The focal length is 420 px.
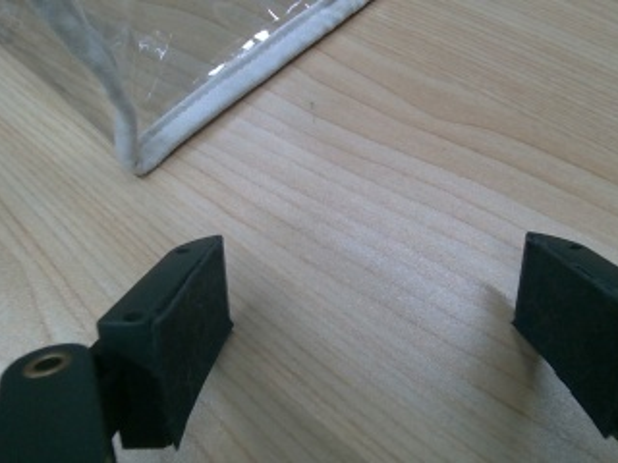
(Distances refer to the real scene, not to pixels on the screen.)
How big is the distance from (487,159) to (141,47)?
135 millimetres

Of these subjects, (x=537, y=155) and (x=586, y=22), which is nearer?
(x=537, y=155)

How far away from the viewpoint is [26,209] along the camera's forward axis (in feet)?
0.436

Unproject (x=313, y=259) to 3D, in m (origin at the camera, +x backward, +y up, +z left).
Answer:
(-0.118, -0.008, -0.002)

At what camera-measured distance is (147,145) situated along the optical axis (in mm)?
140

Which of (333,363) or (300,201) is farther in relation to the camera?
(300,201)

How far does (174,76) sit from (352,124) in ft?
0.226

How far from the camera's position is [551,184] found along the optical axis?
0.125 metres

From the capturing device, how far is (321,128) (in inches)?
5.56

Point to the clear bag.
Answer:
(192, 99)

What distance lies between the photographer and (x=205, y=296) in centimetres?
7.9

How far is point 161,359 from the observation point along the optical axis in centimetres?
6.3

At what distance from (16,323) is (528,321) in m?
0.127

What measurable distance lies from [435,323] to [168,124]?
10.5 centimetres

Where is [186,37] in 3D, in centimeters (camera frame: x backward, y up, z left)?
(-16.6, 7.6, 4.7)

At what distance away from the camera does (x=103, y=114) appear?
0.494 ft

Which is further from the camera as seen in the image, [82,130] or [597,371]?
[82,130]

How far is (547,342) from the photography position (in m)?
0.079
